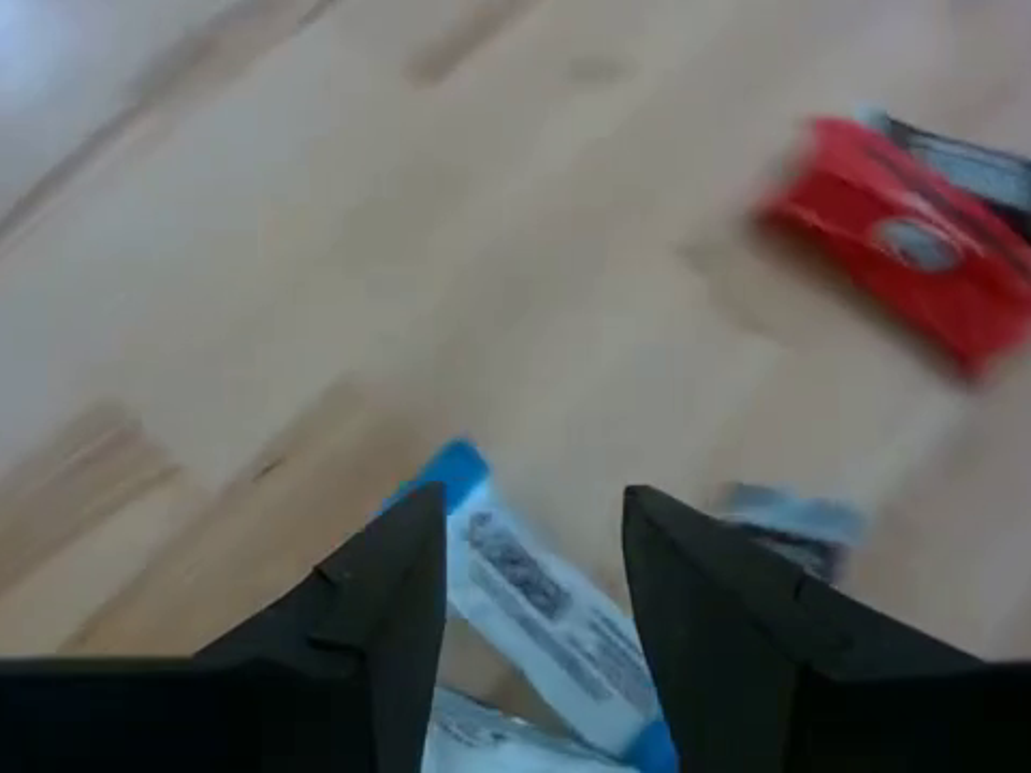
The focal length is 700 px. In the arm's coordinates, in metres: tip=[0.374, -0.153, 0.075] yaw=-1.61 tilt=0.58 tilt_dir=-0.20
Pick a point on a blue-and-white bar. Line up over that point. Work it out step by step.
Blue-and-white bar: at (538, 613)
Spot straight below the gripper: (490, 529)
Offset right in the image ≈ 0.012 m
Offset up in the image ≈ -0.020 m
Image right, in the arm's axes = (cos(yaw), sin(yaw)) = (cos(-1.61), sin(-1.61)) = (-0.039, -0.999)
Image up, in the arm's axes = (-sin(yaw), cos(yaw)) = (0.999, -0.039)
Move = offset right * image right + offset up * image up = 0.012 * (-0.039, -0.999) + (-0.020) * (0.999, -0.039) = (-0.020, -0.011) m
New position = tip + move = (0.374, -0.153) + (-0.020, -0.011) = (0.354, -0.164) m
Distance to move = sqrt((-0.020)^2 + (-0.011)^2) = 0.023 m
Lined up before moving (within 0.02 m)? 0.023 >= 0.02, so no
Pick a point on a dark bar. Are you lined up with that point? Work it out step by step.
Dark bar: at (791, 518)
Spot straight below the gripper: (490, 529)
Offset right in the image ≈ 0.078 m
Offset up in the image ≈ 0.003 m
Image right, in the arm's axes = (cos(yaw), sin(yaw)) = (cos(-1.61), sin(-1.61)) = (-0.039, -0.999)
Image up, in the arm's axes = (-sin(yaw), cos(yaw)) = (0.999, -0.039)
Move = offset right * image right + offset up * image up = 0.078 * (-0.039, -0.999) + 0.003 * (0.999, -0.039) = (0.000, -0.078) m
New position = tip + move = (0.374, -0.153) + (0.000, -0.078) = (0.374, -0.231) m
Distance to move = sqrt(0.000^2 + (-0.078)^2) = 0.078 m
Lined up (within 0.02 m)? 0.078 >= 0.02, so no
